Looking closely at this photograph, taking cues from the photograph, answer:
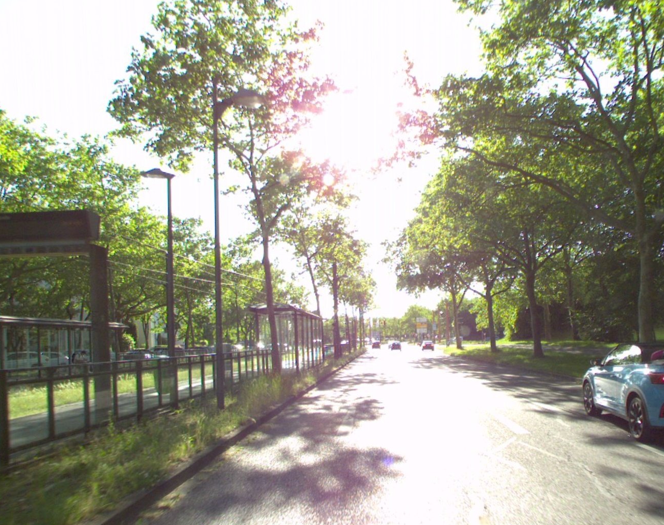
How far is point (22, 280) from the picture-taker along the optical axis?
3595 centimetres

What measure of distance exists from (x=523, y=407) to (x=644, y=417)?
12.3 ft

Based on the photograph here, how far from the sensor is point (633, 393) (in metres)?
7.06

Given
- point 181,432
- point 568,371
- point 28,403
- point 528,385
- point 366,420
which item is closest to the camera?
point 181,432

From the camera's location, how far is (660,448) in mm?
6178

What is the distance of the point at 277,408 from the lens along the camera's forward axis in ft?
33.9

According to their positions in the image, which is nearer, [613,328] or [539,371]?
[539,371]

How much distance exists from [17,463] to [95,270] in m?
3.33

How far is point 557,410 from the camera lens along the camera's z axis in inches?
385

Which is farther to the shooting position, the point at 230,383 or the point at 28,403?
the point at 28,403

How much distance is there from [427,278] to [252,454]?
1872 inches

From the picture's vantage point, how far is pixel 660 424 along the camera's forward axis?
20.2 feet

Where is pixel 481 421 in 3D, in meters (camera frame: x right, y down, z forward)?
(2.78, 2.88, 8.66)

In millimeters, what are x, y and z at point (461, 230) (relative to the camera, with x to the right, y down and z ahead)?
(6534, -1532, 24763)

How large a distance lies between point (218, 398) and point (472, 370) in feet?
55.6

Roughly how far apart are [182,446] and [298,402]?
6.05m

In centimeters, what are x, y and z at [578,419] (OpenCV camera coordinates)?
(457, 284, 854)

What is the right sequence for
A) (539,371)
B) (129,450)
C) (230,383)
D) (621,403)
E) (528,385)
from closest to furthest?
(129,450) → (621,403) → (230,383) → (528,385) → (539,371)

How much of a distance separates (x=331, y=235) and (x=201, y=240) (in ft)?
57.1

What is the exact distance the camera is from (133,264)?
4212 cm

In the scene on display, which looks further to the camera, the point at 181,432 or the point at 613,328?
the point at 613,328

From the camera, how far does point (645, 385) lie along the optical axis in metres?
6.60

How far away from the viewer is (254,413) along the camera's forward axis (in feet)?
29.6
